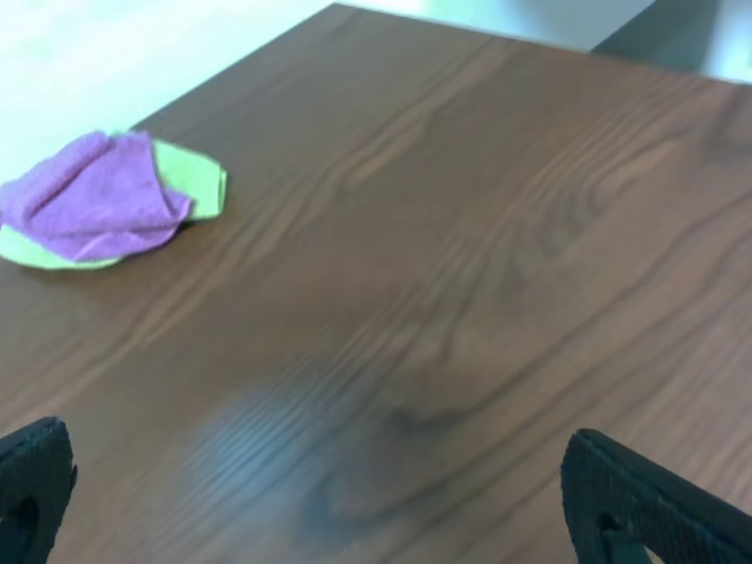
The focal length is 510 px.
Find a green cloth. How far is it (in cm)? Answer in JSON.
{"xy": [190, 173], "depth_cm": 49.2}
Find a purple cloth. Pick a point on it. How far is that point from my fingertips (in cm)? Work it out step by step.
Where the fingertips would meet: pixel (312, 466), depth ~ 9.5 cm
Purple cloth: pixel (90, 204), depth ~ 44.6 cm
Ahead = object depth - fingertip depth = 44.6 - 9.5 = 35.1 cm
Right of the fingertips ~ -19.6 cm
Down from the fingertips ~ -10.1 cm
Distance = sqrt(ahead**2 + right**2 + down**2) = sqrt(35.1**2 + (-19.6)**2 + (-10.1)**2) = 41.5 cm
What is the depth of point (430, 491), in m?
0.27
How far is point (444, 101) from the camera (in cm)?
50.9
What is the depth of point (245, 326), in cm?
38.6
